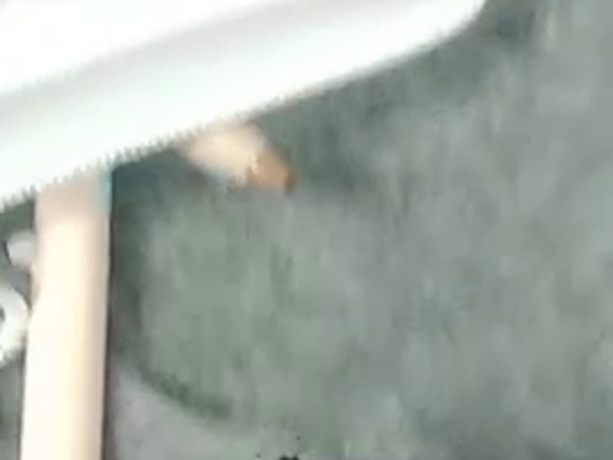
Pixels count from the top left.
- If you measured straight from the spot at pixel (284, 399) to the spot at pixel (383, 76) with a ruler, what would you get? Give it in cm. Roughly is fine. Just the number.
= 6
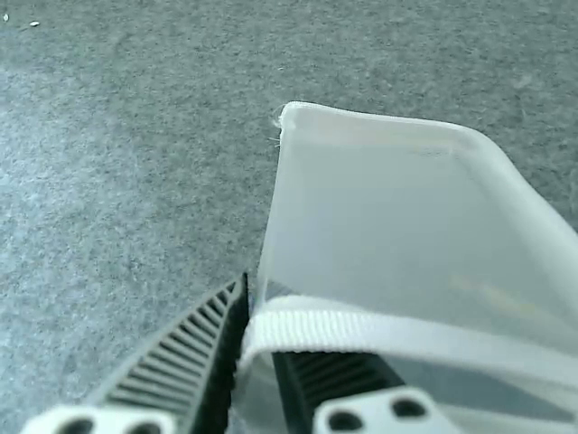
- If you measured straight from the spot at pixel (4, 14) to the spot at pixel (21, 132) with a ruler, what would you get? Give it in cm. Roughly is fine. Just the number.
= 17
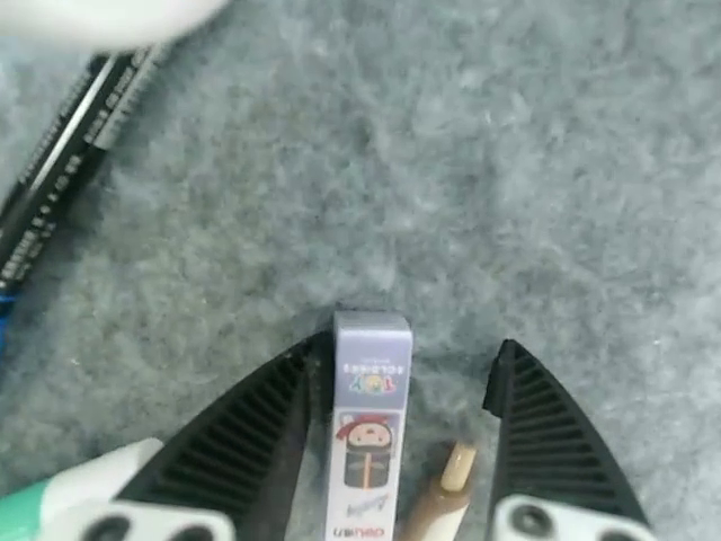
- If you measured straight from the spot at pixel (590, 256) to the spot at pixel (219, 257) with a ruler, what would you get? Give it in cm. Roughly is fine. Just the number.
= 9
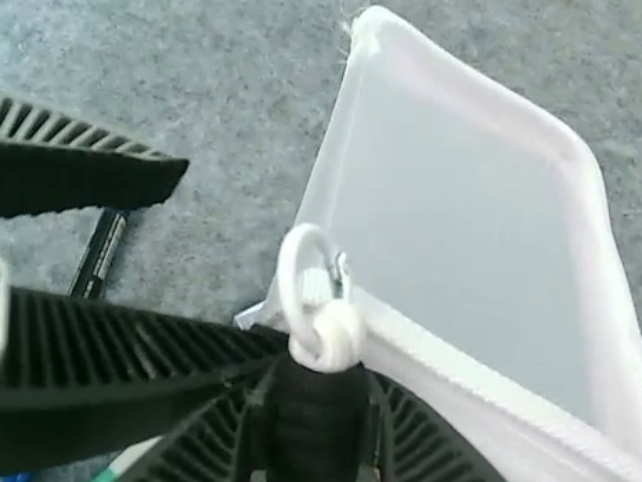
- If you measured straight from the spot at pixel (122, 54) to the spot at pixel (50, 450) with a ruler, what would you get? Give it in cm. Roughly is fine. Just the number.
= 27
